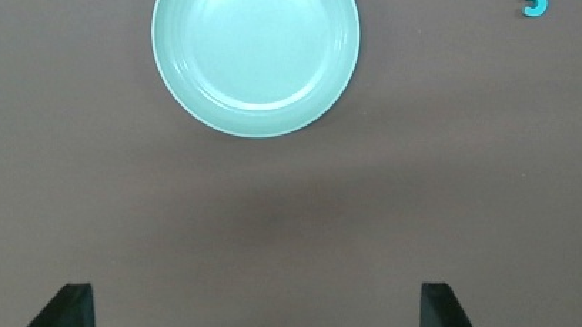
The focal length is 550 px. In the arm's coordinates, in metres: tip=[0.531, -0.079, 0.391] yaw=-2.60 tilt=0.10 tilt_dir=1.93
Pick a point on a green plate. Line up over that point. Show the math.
Green plate: at (257, 33)
Where the gripper would land: (291, 74)
Offset right in the picture ≈ -0.033 m
Offset up in the picture ≈ 0.041 m
Picture right, in the arm's axes = (cos(yaw), sin(yaw)) = (cos(-2.60), sin(-2.60)) = (-0.857, -0.516)
Picture up, in the arm's axes = (-sin(yaw), cos(yaw)) = (0.516, -0.857)
Move = offset right × picture right + offset up × picture up = -0.033 × (-0.857, -0.516) + 0.041 × (0.516, -0.857) = (0.049, -0.018) m
Target = tip + move = (0.531, -0.079) + (0.049, -0.018) = (0.580, -0.097) m
Distance to move = √(0.049² + (-0.018)²) = 0.052 m
Already lined up (within 0.02 m)? 0.052 ≥ 0.02, so no
